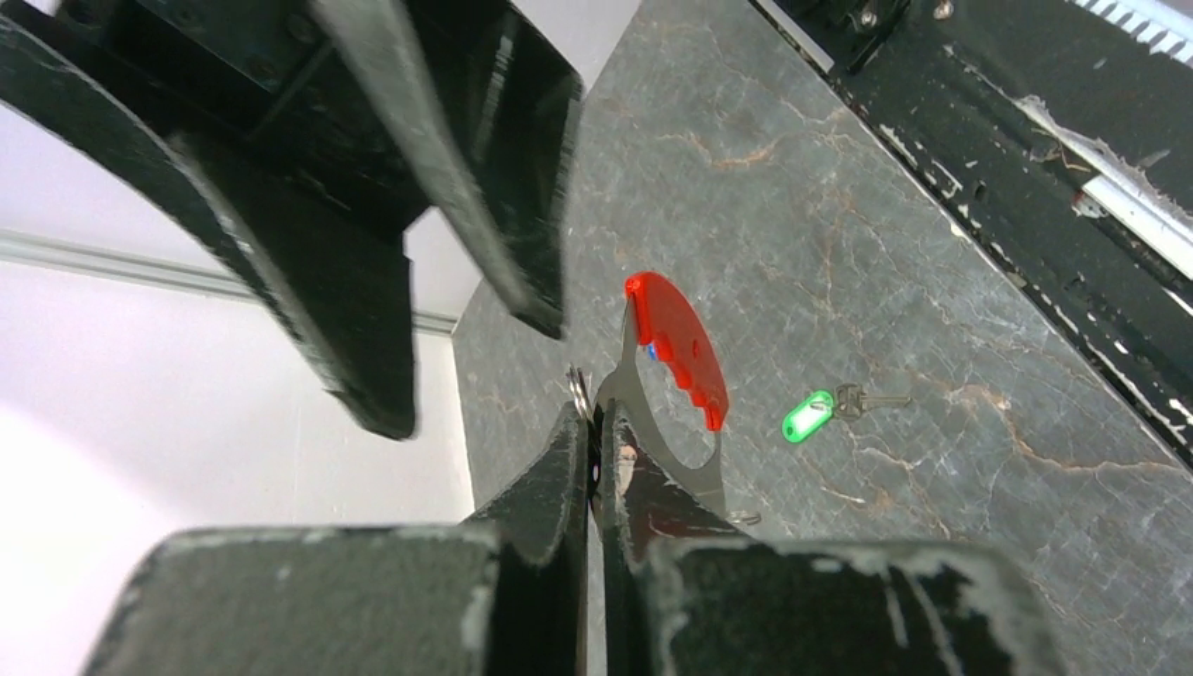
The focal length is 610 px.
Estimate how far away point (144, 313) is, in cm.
83.5
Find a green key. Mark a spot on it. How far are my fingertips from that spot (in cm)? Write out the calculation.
Where the fingertips would meet: at (598, 416), depth ≈ 14.9 cm
Green key: at (809, 414), depth ≈ 43.3 cm
Forward = object depth − fingertip depth = 43.3 − 14.9 = 28.4 cm
Right of the fingertips ≈ 14.7 cm
Down from the fingertips ≈ 3.5 cm
Distance = √(forward² + right² + down²) = √(28.4² + 14.7² + 3.5²) = 32.2 cm
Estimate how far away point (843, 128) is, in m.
0.450
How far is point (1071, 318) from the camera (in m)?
0.313
